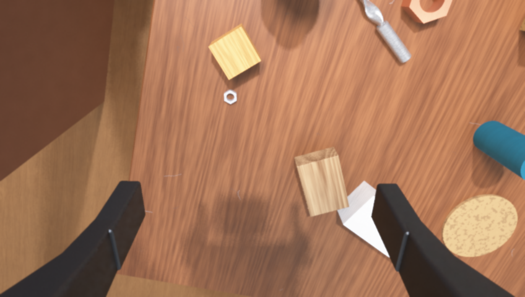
How far in the gripper's pointing direction does the drill bit lie beyond the fingertips in meters?
0.248 m
My hand camera: how far up or down to the coaster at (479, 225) from my aim in meters?
down: 0.217 m
How far does the hand have to reach forward to get level with the block at (322, 181) in meters?
0.225 m
Determine whether the gripper is lined up with the nut at (228, 100) to a tolerance of 0.029 m.
no
Does the TCP fall short of the coaster after 0.12 m along its heading?
yes
What's the distance between the gripper's fingertips and the cylinder in meters?
0.342 m
